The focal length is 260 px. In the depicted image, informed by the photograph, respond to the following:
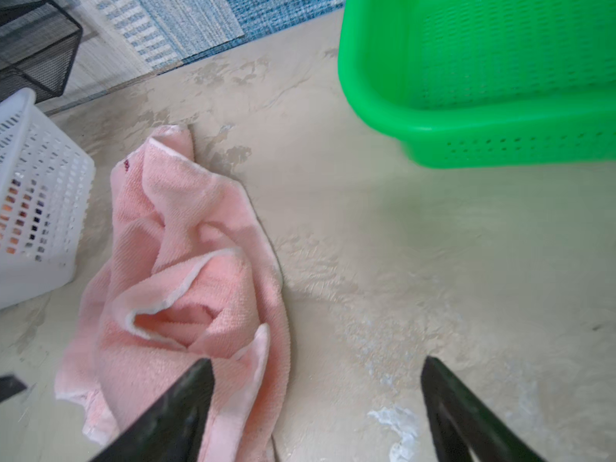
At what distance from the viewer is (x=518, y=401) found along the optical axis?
0.157 metres

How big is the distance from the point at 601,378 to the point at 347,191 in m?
0.202

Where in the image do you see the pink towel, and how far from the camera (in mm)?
(175, 240), 250 mm

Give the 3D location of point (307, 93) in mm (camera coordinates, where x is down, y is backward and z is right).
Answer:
(-152, -306, -1)

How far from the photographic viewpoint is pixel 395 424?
0.178m

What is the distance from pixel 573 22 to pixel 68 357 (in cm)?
55.7

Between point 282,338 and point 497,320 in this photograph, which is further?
point 282,338

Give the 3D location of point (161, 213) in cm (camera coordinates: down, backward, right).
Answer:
(-1.7, -27.8, -15.3)

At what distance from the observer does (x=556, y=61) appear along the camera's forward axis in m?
0.201

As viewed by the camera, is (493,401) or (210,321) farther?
(210,321)

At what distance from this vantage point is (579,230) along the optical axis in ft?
0.557

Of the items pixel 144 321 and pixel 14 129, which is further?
pixel 14 129

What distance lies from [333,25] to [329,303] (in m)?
0.320

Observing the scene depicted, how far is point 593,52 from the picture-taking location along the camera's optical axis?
19.3 cm

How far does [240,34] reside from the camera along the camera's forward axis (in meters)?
0.414

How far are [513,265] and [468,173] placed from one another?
7.5 cm

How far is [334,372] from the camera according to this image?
7.99 inches

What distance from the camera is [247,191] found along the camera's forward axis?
296mm
